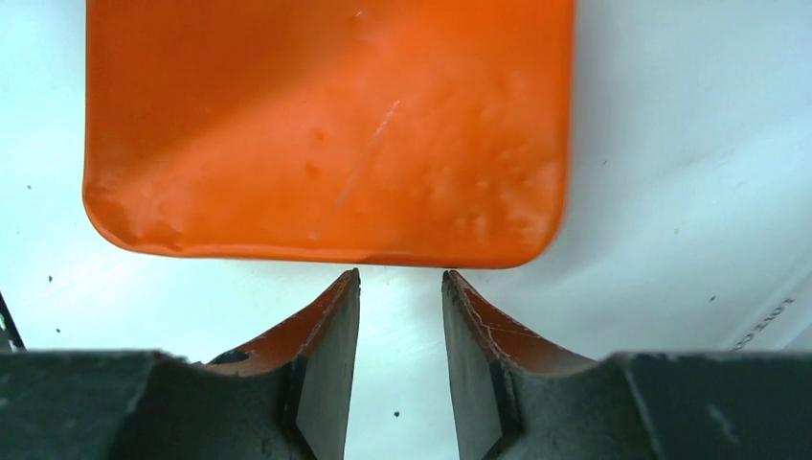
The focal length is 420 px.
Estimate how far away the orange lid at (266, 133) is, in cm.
16.2
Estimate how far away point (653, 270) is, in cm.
18.9
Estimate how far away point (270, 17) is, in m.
0.157
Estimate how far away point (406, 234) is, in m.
0.153
